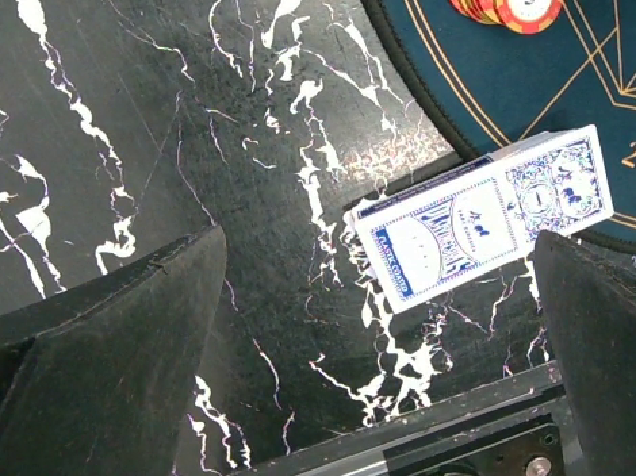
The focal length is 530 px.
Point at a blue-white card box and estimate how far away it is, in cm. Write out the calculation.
Pixel: (482, 214)
Edges: (369, 264), (604, 167)
Span in the image = √((604 - 369)² + (264 - 167)²) = 254 px
Real span ≈ 15.1 cm
Depth = focal length × real span / span in the image = 530 × 15.1 / 254 = 31.5 cm
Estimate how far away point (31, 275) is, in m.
0.284
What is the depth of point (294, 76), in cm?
28.7
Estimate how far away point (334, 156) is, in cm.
30.4
